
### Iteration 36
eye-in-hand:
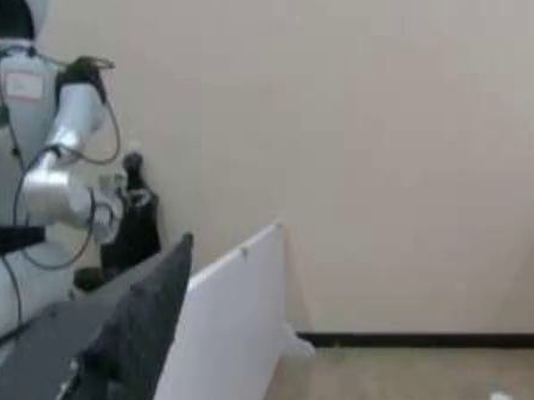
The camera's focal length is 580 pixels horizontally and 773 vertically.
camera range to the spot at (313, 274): 2.45 m
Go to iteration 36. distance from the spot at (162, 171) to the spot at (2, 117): 0.90 m

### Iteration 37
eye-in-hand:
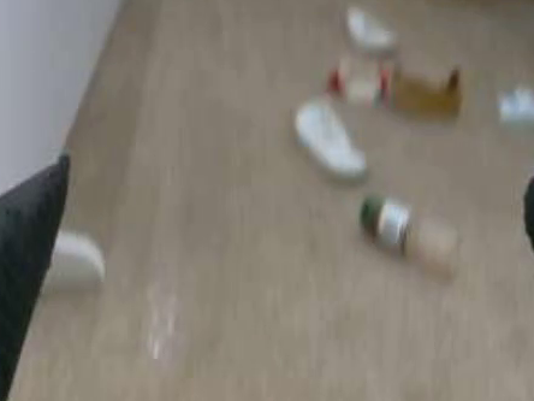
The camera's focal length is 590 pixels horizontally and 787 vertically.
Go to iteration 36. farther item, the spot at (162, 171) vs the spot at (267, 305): the spot at (162, 171)
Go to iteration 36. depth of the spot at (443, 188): 2.36 m
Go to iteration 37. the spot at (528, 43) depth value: 1.79 m
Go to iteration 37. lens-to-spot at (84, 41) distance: 1.43 m
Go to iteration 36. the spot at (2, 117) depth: 1.69 m
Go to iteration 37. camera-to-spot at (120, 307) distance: 0.88 m
